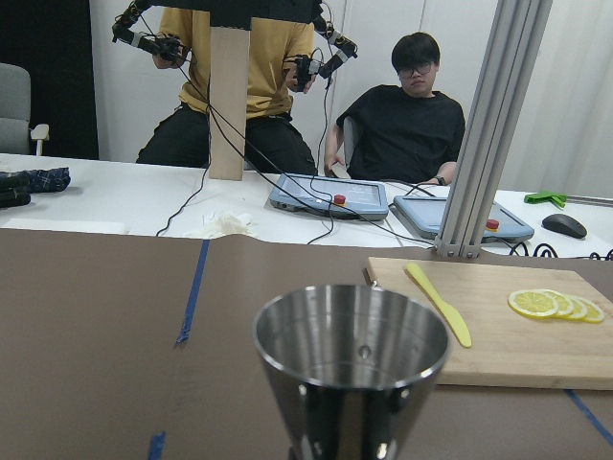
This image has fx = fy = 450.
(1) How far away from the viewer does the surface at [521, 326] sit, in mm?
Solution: 528 mm
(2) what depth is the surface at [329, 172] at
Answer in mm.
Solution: 2048 mm
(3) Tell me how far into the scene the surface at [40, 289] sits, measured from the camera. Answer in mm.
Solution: 518 mm
